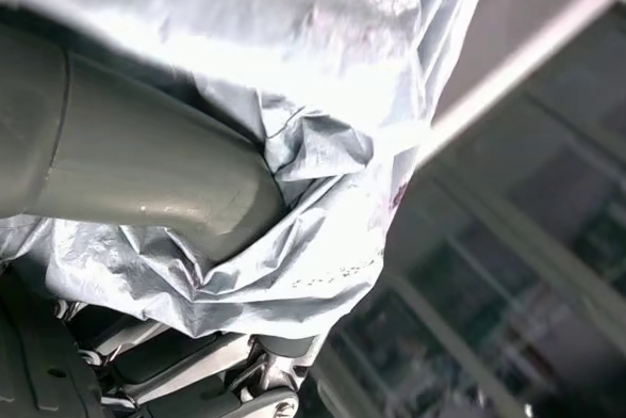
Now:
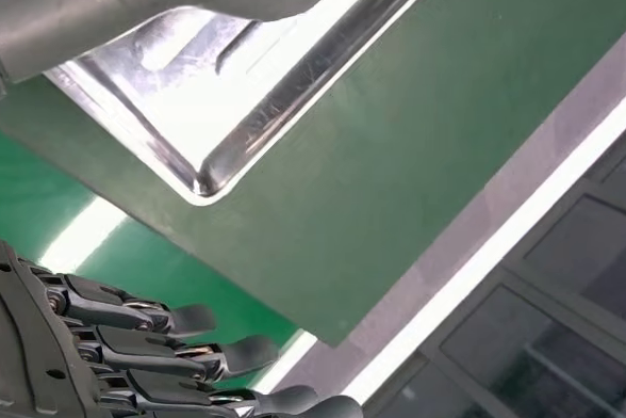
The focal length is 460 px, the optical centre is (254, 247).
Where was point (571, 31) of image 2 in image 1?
out of view
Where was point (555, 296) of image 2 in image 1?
[481, 194]
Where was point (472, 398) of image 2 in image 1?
[390, 285]
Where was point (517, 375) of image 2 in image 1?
[434, 265]
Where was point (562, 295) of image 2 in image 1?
[488, 194]
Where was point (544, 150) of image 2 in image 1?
[497, 46]
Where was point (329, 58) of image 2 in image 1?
out of view
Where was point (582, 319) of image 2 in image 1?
[501, 217]
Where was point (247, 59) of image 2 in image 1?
out of view
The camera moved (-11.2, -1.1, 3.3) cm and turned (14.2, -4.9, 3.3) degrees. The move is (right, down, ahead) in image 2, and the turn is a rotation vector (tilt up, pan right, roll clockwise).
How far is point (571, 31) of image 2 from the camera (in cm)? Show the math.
Same point in image 1: out of view, so can't triangulate
Estimated depth ≈ 61.0 cm
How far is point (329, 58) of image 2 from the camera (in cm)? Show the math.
Same point in image 1: out of view, so can't triangulate
Estimated depth ≈ 30.8 cm
